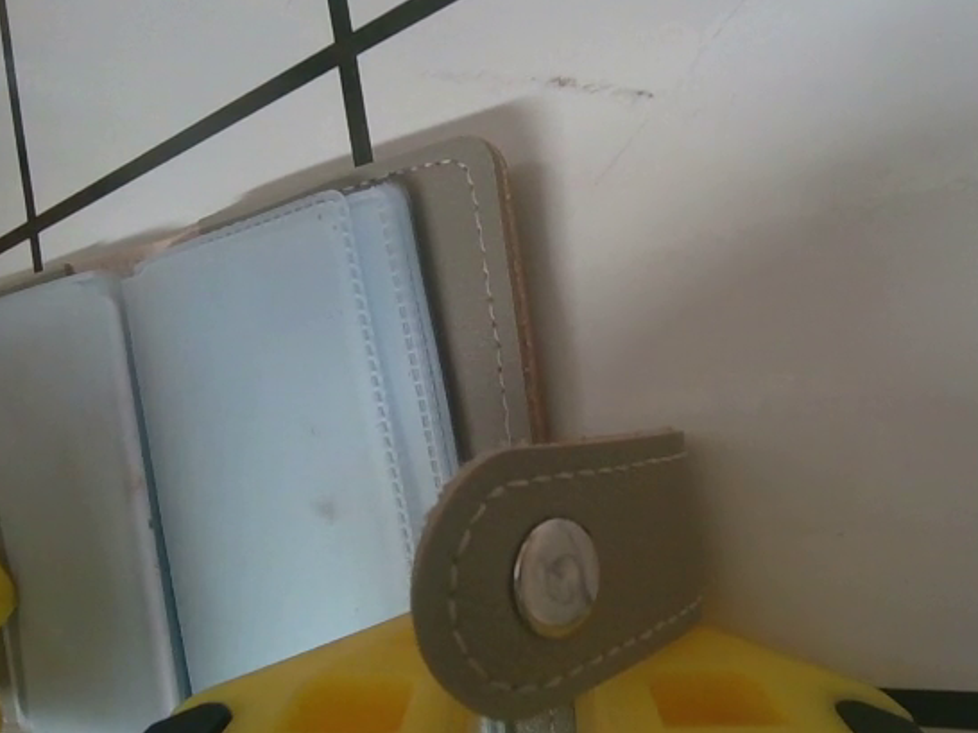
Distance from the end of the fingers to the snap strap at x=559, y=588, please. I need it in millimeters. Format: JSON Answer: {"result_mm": 32}
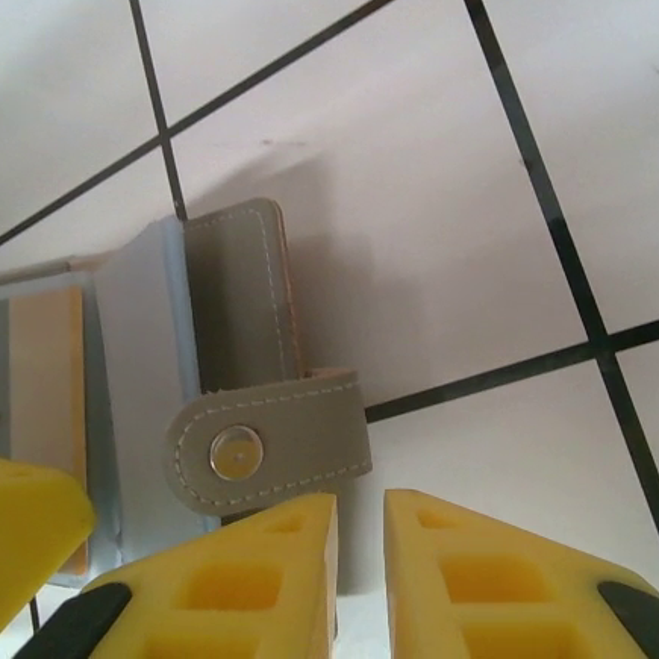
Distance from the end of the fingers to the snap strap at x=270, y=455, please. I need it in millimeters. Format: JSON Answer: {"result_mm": 23}
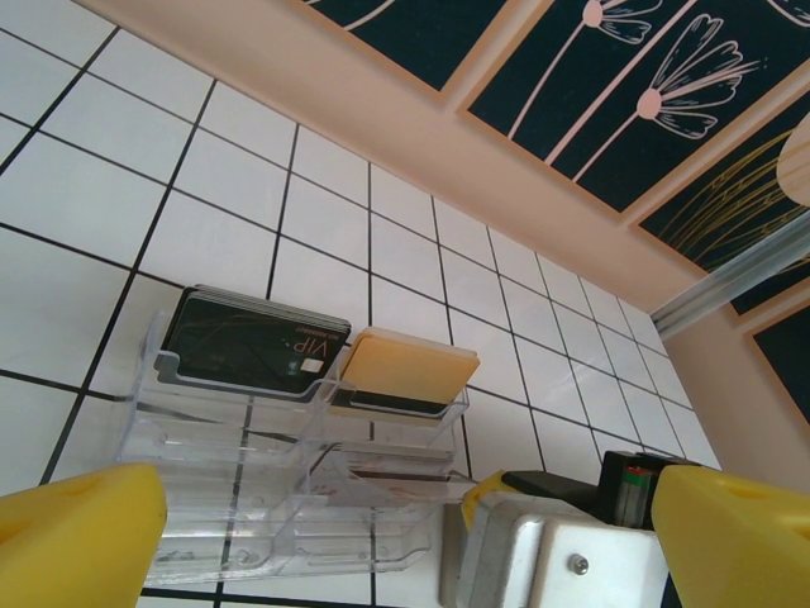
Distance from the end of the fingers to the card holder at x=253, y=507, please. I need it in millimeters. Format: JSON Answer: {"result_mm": 251}
